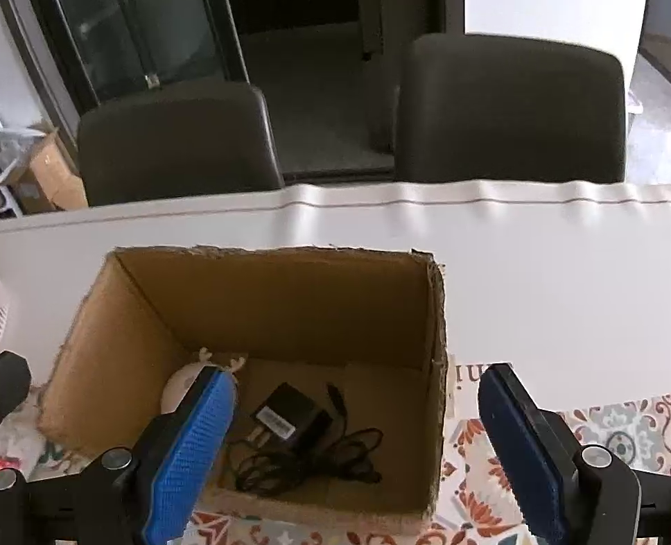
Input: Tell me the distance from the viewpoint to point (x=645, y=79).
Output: 206.6 centimeters.
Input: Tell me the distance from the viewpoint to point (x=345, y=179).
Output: 164.6 centimeters.
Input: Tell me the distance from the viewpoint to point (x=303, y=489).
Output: 29.6 centimeters.
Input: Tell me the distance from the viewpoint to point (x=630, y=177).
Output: 149.8 centimeters.
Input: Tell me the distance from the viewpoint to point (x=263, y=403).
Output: 32.4 centimeters.
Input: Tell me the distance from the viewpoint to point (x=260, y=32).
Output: 287.1 centimeters.
